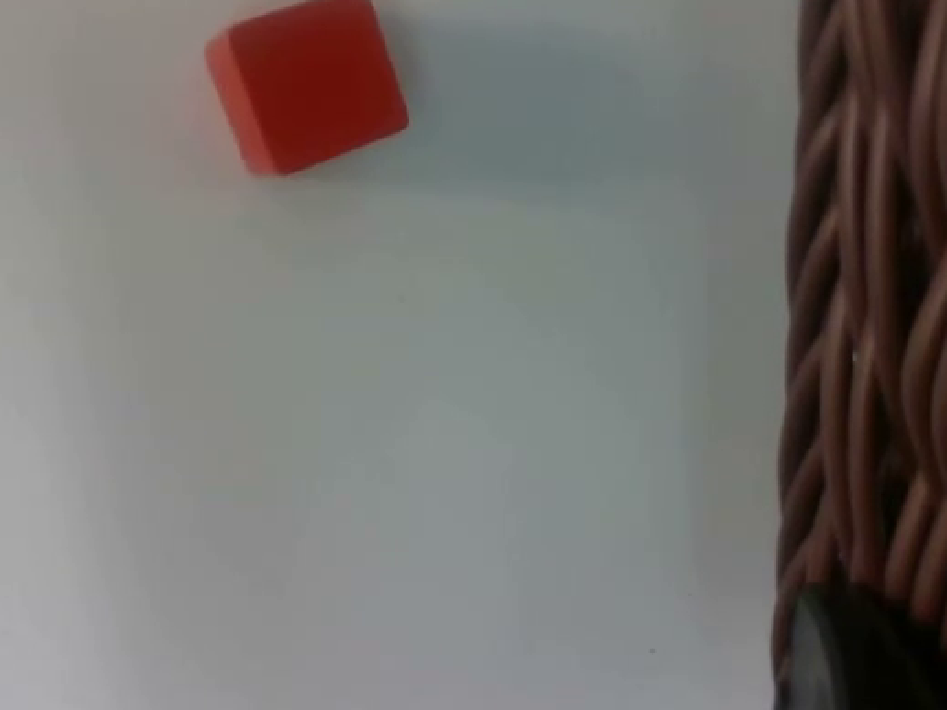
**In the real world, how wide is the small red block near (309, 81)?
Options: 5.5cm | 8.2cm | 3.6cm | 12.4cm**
3.6cm

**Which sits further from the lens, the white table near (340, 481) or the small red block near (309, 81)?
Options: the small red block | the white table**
the white table

